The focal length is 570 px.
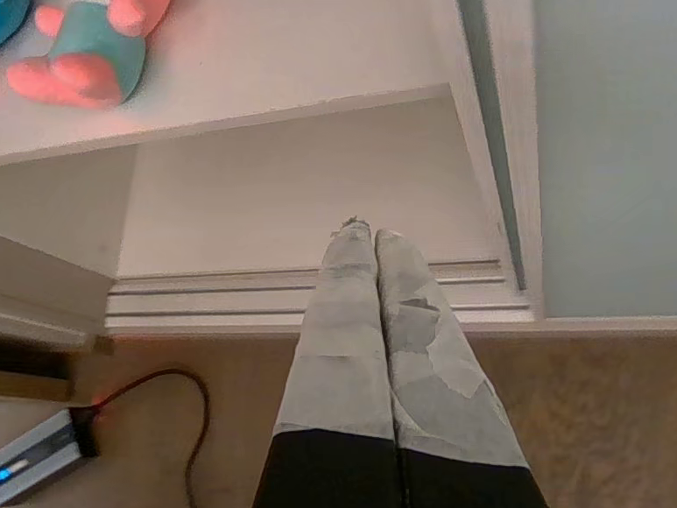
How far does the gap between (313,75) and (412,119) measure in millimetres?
526

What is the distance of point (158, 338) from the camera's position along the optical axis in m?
1.107

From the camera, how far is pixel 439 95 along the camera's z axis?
0.454m

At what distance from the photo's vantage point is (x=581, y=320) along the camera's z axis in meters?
0.805

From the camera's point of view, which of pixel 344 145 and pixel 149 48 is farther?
pixel 344 145

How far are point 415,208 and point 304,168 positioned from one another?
0.735 feet

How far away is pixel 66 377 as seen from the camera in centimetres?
115.2

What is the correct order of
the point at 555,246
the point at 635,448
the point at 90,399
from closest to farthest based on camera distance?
the point at 555,246 < the point at 635,448 < the point at 90,399

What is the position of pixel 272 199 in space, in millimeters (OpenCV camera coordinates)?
(-118, -99, 1031)

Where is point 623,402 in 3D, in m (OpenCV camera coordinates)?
(0.421, 0.220, 0.836)

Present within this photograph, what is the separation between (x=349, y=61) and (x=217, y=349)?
0.718 m

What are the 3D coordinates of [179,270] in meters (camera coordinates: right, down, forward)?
(-0.297, 0.030, 1.050)

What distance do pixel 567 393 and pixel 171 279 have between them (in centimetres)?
71.0

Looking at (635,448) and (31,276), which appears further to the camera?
(31,276)

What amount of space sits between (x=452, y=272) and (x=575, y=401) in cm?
26.7

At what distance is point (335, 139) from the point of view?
3.364 feet

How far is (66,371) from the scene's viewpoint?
1.160 metres

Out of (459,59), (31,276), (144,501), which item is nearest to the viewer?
(459,59)

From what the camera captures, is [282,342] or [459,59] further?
[282,342]

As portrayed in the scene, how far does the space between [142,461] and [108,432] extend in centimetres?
10.1

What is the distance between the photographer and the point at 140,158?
3.760 ft

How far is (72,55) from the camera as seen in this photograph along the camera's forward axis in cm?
46.2

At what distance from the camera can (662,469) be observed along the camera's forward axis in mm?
795
